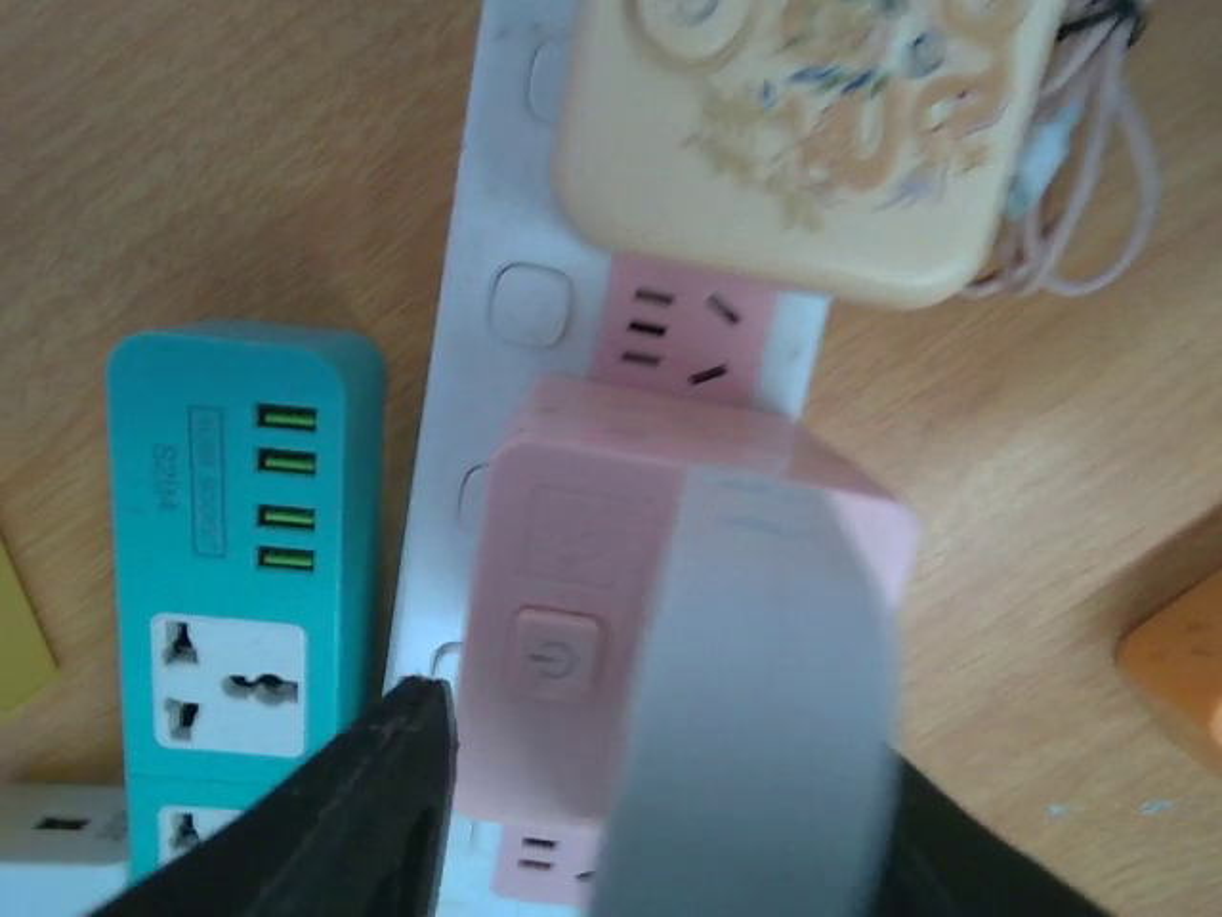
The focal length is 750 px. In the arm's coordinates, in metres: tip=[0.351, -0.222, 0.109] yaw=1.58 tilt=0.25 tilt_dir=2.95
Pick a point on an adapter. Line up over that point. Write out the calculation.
Adapter: at (243, 421)
Spot straight below the gripper: (607, 687)
Error right in the image ≈ -0.073 m
Error up in the image ≈ 0.028 m
Image right, in the arm's axes = (cos(yaw), sin(yaw)) = (cos(1.58), sin(1.58)) = (-0.009, 1.000)
Image up, in the arm's axes = (-sin(yaw), cos(yaw)) = (-1.000, -0.009)
Move = error right × image right + error up × image up = -0.073 × (-0.009, 1.000) + 0.028 × (-1.000, -0.009) = (-0.027, -0.073) m
Target = tip + move = (0.351, -0.222) + (-0.027, -0.073) = (0.324, -0.295) m
Length of the move = √((-0.027)² + (-0.073)²) = 0.078 m
Lined up already (within 0.02 m)? 0.078 ≥ 0.02, so no
